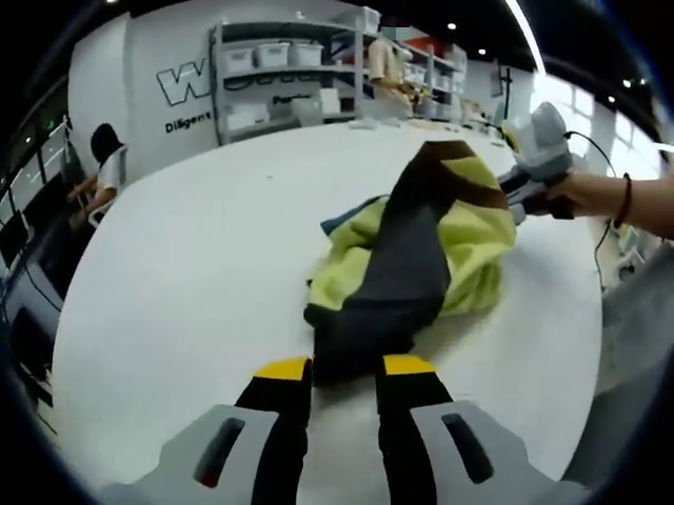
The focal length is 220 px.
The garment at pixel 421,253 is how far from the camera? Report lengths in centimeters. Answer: 13.2 cm
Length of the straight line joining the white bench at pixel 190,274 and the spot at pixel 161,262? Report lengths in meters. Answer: 0.067 m
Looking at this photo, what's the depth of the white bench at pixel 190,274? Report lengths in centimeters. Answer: 20.6 cm
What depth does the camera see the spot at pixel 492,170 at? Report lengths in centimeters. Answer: 50.9 cm
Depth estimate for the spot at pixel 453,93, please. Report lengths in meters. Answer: 3.097 m
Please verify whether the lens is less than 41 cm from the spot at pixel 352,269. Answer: Yes
